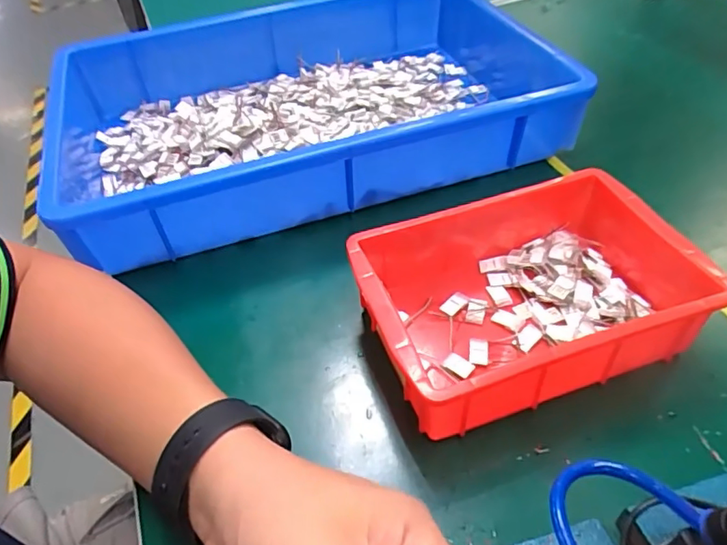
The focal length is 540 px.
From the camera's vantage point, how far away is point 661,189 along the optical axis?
1.555ft

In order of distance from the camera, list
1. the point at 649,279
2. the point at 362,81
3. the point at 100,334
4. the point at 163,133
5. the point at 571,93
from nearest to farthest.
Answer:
1. the point at 100,334
2. the point at 649,279
3. the point at 571,93
4. the point at 163,133
5. the point at 362,81

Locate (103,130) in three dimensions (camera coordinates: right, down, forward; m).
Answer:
(-0.248, -0.135, 0.510)

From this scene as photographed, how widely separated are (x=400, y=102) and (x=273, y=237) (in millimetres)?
190

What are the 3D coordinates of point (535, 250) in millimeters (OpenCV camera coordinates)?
(125, -16, 395)

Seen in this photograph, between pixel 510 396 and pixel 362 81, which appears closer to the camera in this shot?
pixel 510 396

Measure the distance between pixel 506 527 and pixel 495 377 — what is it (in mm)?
82

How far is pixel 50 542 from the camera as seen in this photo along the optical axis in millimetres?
449

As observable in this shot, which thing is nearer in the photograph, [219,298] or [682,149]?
[219,298]

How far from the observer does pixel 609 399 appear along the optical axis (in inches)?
12.81

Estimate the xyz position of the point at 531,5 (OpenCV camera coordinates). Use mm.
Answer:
(204, -325, 659)

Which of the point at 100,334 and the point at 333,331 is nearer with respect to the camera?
the point at 100,334

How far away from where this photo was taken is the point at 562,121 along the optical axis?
43.4 centimetres

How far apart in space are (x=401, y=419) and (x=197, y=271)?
195 mm

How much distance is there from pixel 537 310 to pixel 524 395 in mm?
80

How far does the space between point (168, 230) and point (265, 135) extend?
13.9cm

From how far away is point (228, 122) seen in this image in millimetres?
483

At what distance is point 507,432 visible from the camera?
31.5 cm

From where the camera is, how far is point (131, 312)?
315 millimetres

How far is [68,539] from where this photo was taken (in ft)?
1.500

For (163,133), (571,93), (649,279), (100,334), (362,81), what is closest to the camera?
(100,334)

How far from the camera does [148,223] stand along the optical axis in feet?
1.205

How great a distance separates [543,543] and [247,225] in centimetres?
28.7
